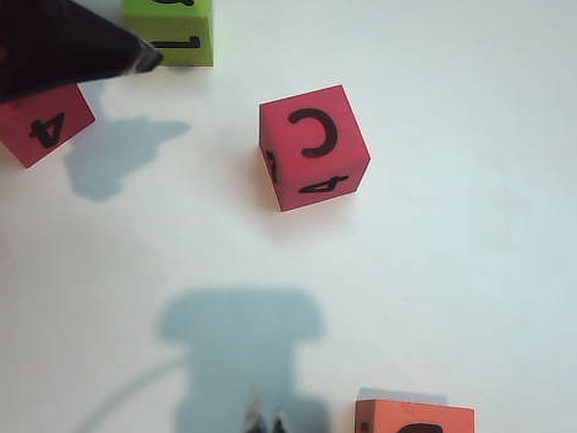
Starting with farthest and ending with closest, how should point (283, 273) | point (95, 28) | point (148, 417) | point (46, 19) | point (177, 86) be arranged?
1. point (177, 86)
2. point (283, 273)
3. point (148, 417)
4. point (95, 28)
5. point (46, 19)

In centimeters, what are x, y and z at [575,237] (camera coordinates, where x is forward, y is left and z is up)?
(36.0, -18.8, -1.4)

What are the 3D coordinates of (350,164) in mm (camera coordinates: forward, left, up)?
(312, -35, 29)

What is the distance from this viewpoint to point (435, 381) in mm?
325

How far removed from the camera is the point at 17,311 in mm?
323

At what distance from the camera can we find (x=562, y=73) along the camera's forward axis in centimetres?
40.1

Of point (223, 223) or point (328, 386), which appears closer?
point (328, 386)

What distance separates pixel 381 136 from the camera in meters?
0.375

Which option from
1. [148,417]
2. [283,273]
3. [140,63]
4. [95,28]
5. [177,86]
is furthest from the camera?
[177,86]

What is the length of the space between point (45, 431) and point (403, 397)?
19.4 cm

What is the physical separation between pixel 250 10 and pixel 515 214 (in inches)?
9.09

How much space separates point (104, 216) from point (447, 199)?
0.707 ft

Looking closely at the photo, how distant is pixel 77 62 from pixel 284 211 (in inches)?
6.36

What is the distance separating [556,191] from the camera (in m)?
0.370

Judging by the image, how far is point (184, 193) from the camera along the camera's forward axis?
1.155 ft

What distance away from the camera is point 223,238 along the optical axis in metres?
0.344

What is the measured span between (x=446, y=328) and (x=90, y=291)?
21.0cm

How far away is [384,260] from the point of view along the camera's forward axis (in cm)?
34.7

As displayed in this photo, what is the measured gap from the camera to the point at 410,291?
34.1 centimetres

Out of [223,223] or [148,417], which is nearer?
[148,417]

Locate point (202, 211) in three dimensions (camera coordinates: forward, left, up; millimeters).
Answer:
(349, 53, 3)

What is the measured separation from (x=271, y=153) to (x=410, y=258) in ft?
0.359
